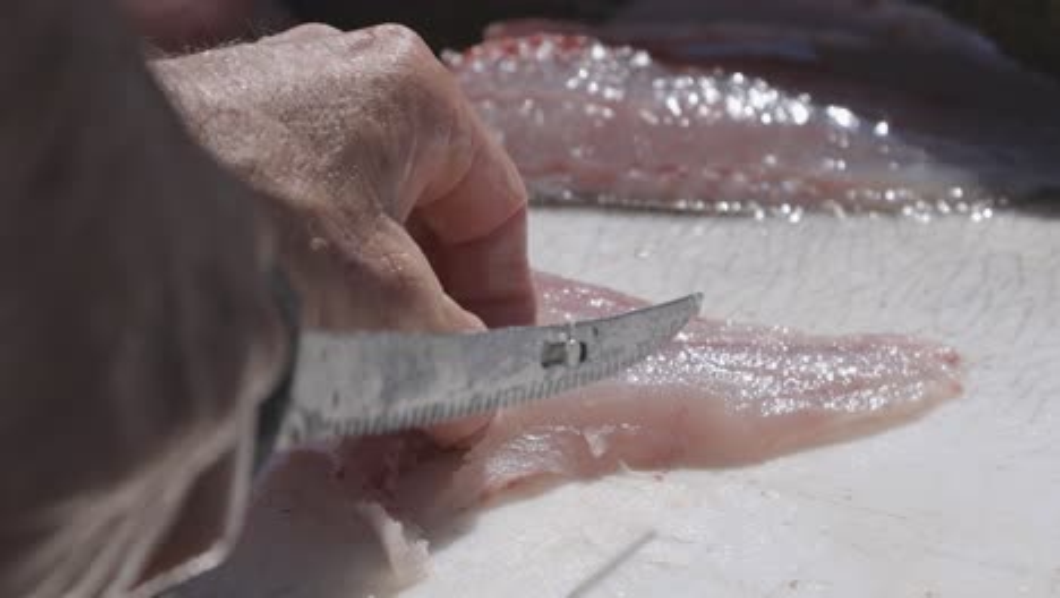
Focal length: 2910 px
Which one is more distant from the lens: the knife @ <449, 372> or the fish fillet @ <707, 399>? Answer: It's the fish fillet.
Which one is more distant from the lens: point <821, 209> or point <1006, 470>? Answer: It's point <821, 209>.
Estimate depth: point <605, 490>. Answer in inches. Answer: Approximately 34.3 inches.
